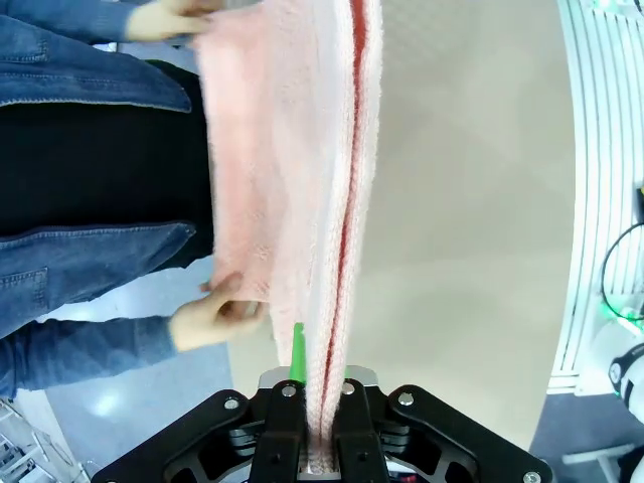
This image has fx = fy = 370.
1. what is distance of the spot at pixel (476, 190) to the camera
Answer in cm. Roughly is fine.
50
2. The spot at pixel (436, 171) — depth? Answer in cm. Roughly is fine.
51
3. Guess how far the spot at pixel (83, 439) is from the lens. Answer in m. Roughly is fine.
2.47
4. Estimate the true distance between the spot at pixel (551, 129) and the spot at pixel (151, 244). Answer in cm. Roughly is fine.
61
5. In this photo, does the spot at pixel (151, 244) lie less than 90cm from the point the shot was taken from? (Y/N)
Y
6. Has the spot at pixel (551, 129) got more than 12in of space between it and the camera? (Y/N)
Y
